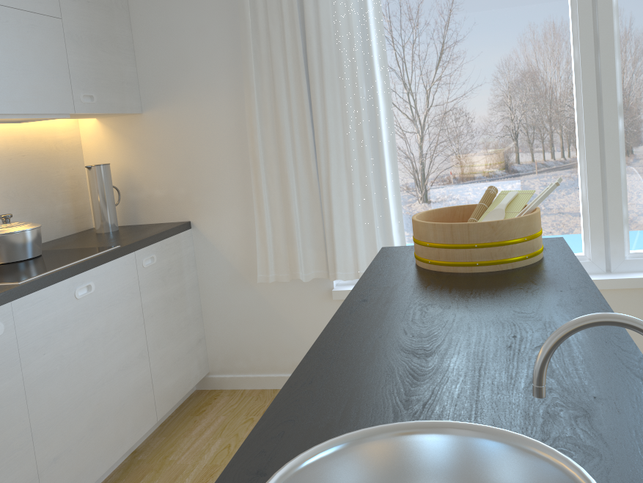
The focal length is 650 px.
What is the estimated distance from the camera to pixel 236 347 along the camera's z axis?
3.62 m

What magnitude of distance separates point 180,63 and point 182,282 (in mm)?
1147

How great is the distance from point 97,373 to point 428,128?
1.89m

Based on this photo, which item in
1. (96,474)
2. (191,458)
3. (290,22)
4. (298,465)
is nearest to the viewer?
(298,465)

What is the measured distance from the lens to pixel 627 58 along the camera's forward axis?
2.95 m

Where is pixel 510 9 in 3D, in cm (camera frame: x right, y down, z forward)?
(91, -111, 303)

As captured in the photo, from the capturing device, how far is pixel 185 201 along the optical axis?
11.5ft

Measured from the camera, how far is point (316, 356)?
126 cm

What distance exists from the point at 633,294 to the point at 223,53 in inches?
92.5

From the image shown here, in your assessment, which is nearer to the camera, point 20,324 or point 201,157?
point 20,324

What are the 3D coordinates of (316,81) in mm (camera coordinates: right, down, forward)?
(-25, -779, 3129)

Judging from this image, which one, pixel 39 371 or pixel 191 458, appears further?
pixel 191 458

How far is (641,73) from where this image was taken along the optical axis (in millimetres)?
2956

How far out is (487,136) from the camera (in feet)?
10.4

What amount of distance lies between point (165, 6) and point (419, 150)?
4.99ft

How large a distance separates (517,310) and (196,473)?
188 cm

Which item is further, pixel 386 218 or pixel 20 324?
pixel 386 218

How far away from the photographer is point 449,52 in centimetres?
314

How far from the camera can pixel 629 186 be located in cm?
307

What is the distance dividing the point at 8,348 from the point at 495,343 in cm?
167

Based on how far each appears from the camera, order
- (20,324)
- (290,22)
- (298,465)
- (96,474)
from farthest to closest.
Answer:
(290,22) → (96,474) → (20,324) → (298,465)

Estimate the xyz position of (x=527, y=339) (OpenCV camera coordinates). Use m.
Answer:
(0.39, 0.18, 1.22)

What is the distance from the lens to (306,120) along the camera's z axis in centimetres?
319
